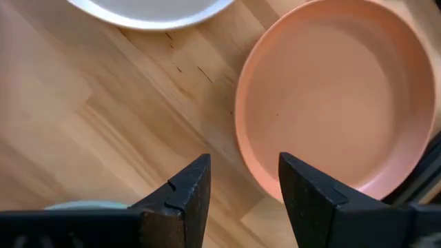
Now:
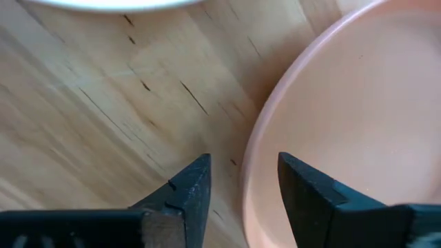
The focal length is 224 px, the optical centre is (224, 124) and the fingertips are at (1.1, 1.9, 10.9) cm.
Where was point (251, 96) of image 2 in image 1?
[237, 72]
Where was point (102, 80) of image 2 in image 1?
[158, 68]
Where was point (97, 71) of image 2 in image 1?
[155, 64]
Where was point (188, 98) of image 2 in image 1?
[201, 75]
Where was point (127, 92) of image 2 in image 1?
[170, 74]
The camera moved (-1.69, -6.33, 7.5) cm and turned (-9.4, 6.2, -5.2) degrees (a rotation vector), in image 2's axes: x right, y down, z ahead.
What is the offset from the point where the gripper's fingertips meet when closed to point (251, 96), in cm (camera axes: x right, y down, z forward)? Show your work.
Same point in image 1: (237, 72)
Lens distortion: small
Corrected for the turn = (237, 72) rotated by (9.4, -6.2, 5.2) degrees = (219, 32)
Shift in y = 32 - 96 = -64 px
Pixels from centre = 32 - 124 = -92 px
Depth = (focal length * move down - pixels from centre * move ahead) / shift = (224 * (-6.33) - (-92) * 7.5) / (-64) = (-1417.92 - (-690)) / (-64) = -727.92 / (-64) = 11.4 cm
Right of the camera = (x - centre x) * depth / focal length = (251 - 224) * 11.4 / 224 = 1.4 cm
Down from the camera = (y - centre y) * depth / focal length = (96 - 124) * 11.4 / 224 = -1.4 cm
From the fingertips = (right, down, depth) - fingertips = (1.4, -1.4, 11.4) - (1.1, 1.9, 10.9) = (0.3, -3.3, 0.5) cm
Between the fingers? no
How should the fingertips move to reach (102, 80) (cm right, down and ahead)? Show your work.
Same point in image 1: (158, 68)
Lens distortion: small
Corrected for the turn = (158, 68) rotated by (9.4, -6.2, 5.2) degrees = (133, 16)
Shift in y = 16 - 80 = -64 px
Pixels from centre = 16 - 124 = -108 px
Depth = (focal length * move down - pixels from centre * move ahead) / shift = (224 * (-6.33) - (-108) * 7.5) / (-64) = (-1417.92 - (-810)) / (-64) = -607.92 / (-64) = 9.5 cm
Right of the camera = (x - centre x) * depth / focal length = (102 - 224) * 9.5 / 224 = -5.2 cm
Down from the camera = (y - centre y) * depth / focal length = (80 - 124) * 9.5 / 224 = -1.9 cm
From the fingertips = (right, down, depth) - fingertips = (-5.2, -1.9, 9.5) - (1.1, 1.9, 10.9) = (-6.3, -3.8, -1.4) cm
Between the fingers? no
